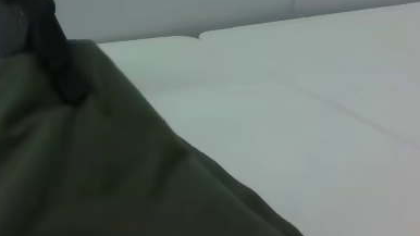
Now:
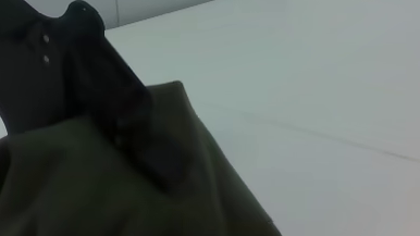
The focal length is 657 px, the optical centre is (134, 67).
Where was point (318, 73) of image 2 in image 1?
out of view
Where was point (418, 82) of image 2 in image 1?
out of view
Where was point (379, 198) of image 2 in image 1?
out of view
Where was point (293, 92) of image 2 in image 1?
out of view
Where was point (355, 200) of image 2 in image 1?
out of view
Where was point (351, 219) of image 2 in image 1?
out of view
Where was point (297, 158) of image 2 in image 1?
out of view
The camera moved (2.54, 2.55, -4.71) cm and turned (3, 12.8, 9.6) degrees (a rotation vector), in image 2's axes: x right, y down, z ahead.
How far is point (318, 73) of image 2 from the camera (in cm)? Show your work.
Same point in image 1: out of view, so can't triangulate
Estimated depth ≈ 72.0 cm
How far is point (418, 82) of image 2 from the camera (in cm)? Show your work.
Same point in image 1: out of view, so can't triangulate
Estimated depth ≈ 65.9 cm
